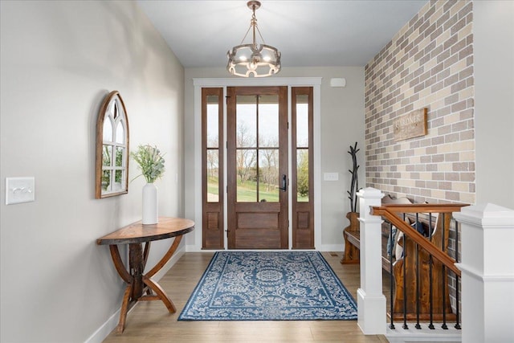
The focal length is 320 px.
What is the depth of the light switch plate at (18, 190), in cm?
142.4
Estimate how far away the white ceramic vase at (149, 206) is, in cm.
250.4
